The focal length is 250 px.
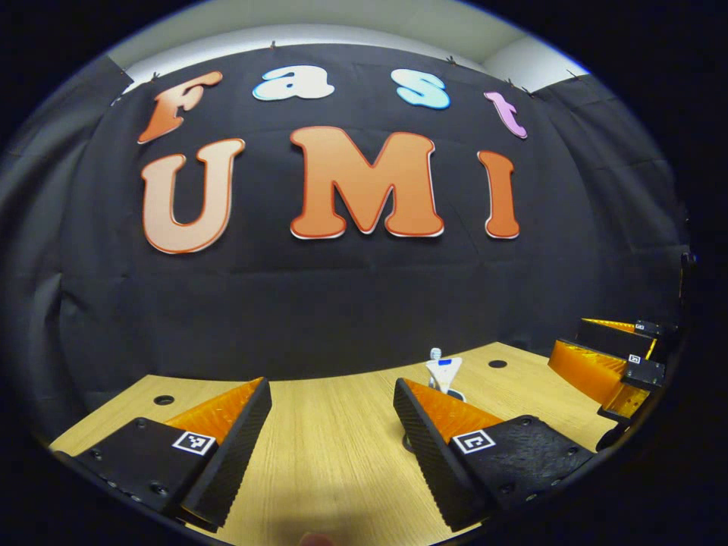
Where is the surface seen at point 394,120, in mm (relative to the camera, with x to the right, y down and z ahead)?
(98, -449, 514)

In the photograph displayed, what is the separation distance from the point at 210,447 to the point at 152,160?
742 millimetres

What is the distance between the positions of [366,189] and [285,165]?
0.627ft

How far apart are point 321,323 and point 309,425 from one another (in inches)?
10.48

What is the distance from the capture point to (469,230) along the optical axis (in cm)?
58.1

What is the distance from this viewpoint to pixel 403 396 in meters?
0.11

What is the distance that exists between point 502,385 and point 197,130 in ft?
3.63

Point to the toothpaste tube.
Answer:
[444, 371]

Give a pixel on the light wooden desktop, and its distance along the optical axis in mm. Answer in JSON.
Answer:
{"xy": [327, 447], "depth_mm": 336}

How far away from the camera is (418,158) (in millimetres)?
525

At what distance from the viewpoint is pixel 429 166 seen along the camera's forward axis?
53.4 centimetres

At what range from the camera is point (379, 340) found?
1.833ft

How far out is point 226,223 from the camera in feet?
1.51

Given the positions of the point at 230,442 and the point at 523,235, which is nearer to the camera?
the point at 230,442

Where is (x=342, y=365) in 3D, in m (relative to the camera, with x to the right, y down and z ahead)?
(-0.047, 0.253, 0.548)

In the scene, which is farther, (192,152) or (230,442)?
(192,152)

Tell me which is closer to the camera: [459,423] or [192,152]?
[459,423]

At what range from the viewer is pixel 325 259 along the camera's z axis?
0.51 metres

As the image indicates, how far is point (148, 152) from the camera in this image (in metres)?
0.39
